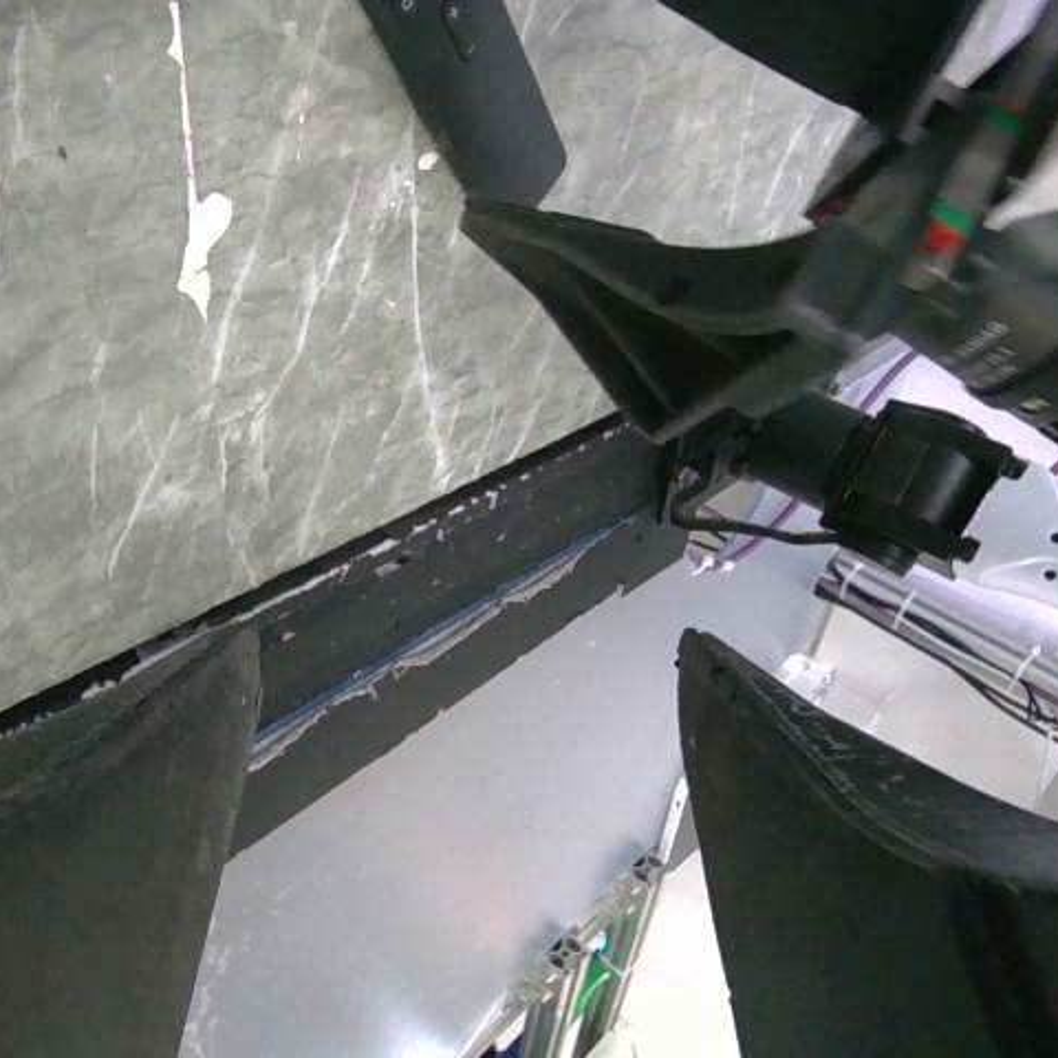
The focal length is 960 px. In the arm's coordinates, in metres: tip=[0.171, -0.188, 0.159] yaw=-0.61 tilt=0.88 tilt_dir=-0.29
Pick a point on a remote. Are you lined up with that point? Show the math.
Remote: pixel (483, 93)
Going straight down, the gripper lands at: (10, 354)
Gap right in the image ≈ 0.153 m
Gap up in the image ≈ 0.037 m
Image right, in the arm's axes = (cos(yaw), sin(yaw)) = (cos(-0.61), sin(-0.61)) = (0.820, -0.573)
Image up, in the arm's axes = (-sin(yaw), cos(yaw)) = (0.573, 0.820)
Move = gap right * image right + gap up * image up = 0.153 * (0.820, -0.573) + 0.037 * (0.573, 0.820) = (0.147, -0.057) m
New position = tip + move = (0.171, -0.188) + (0.147, -0.057) = (0.318, -0.245) m
Length of the move = sqrt(0.147^2 + (-0.057)^2) = 0.158 m
Lined up (within 0.02 m)? 0.158 >= 0.02, so no
